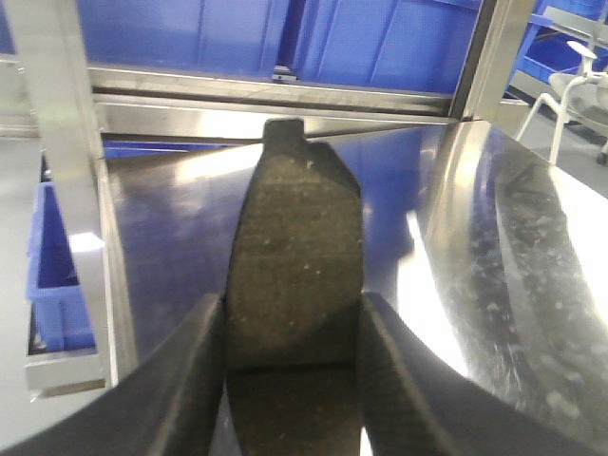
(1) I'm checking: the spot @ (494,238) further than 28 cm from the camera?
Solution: yes
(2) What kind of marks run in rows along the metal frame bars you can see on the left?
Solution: Dots
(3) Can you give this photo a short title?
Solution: Gripper at work by a shiny surface
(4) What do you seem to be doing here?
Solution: I seem to be gripping or picking up an object between my two fingers.
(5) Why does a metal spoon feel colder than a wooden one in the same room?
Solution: Metal conducts heat away from the skin faster than wood does.
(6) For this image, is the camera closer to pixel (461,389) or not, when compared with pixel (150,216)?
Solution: yes
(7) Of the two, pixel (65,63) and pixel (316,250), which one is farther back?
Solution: pixel (65,63)
